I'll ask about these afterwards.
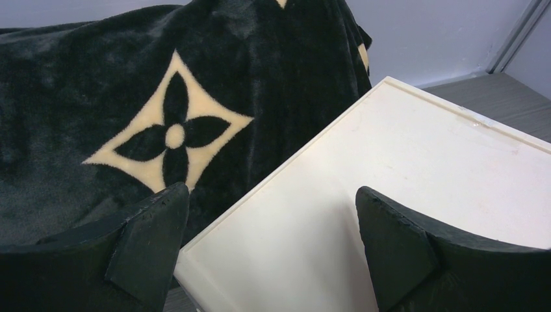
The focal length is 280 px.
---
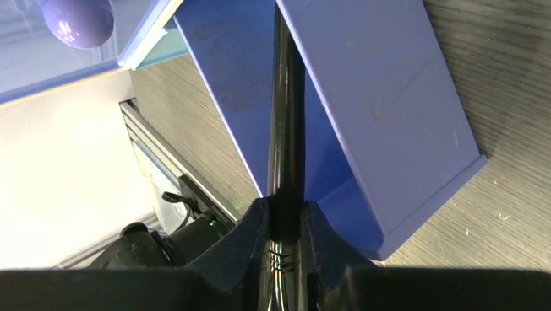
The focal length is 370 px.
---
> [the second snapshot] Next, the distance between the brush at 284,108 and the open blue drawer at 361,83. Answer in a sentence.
From the brush at 284,108 to the open blue drawer at 361,83 it is 1.2 inches.
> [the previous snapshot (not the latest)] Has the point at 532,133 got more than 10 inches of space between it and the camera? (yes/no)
yes
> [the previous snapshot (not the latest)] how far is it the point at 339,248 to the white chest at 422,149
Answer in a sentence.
The real-world distance between the point at 339,248 and the white chest at 422,149 is approximately 3.8 inches.
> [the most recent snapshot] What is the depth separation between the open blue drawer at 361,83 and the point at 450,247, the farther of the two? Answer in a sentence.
The difference in camera distance, the point at 450,247 minus the open blue drawer at 361,83, is 2.8 inches.
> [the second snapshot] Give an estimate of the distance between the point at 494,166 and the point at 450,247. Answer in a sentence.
The vector from the point at 494,166 to the point at 450,247 has a length of 2.3 inches.
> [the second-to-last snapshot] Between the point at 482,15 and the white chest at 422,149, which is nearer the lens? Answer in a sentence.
Between the point at 482,15 and the white chest at 422,149, the nearer to the camera turns out to be the white chest at 422,149.
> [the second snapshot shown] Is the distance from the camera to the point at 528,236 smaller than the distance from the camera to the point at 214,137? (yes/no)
yes
